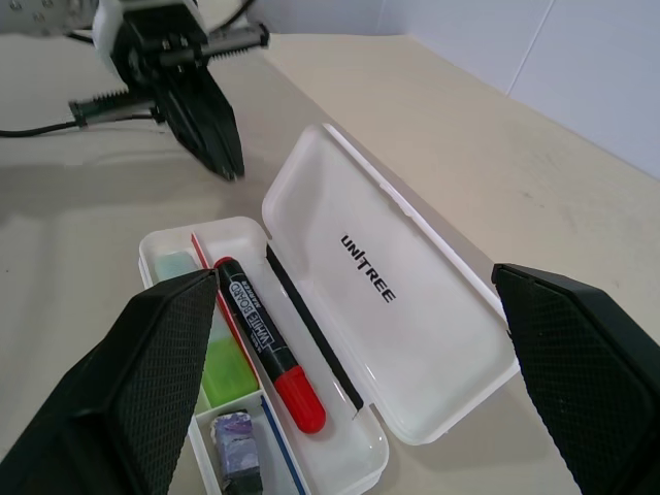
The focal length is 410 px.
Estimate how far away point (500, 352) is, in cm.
17.1
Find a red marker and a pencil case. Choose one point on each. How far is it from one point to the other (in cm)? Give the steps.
Red marker: at (266, 345), depth ≈ 22.4 cm
Pencil case: at (340, 340), depth ≈ 23.5 cm
Offset across the image ≈ 4.1 cm
Depth offset = 23.5 - 22.4 = 1.1 cm
Straight-line distance = sqrt(offset across the image^2 + depth offset^2) = sqrt(4.1^2 + 1.1^2) = 4.2 cm
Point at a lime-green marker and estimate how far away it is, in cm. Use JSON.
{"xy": [229, 369], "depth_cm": 20.6}
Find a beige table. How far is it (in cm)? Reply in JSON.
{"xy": [536, 156], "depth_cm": 50.2}
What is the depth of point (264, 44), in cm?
23.7
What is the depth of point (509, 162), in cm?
47.7
